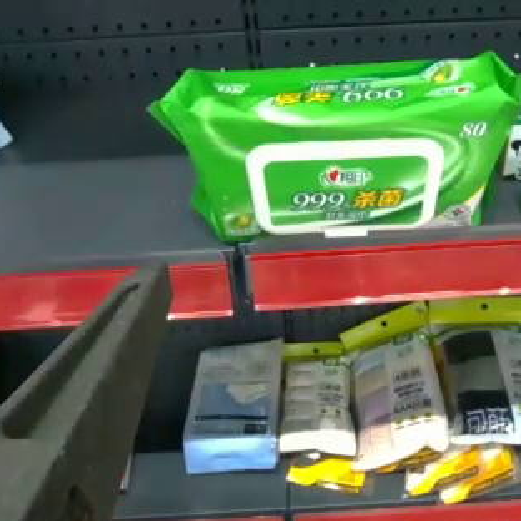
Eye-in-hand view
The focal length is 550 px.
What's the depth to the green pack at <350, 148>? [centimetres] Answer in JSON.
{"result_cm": 31.2}
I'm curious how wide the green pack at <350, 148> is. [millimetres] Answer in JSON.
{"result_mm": 106}
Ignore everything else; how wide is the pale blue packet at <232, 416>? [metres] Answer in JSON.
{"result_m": 0.117}
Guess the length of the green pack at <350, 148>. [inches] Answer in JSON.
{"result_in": 7.4}
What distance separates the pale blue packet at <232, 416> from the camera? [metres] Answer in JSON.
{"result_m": 0.724}
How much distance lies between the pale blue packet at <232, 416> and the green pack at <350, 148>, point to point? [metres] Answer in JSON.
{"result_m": 0.498}
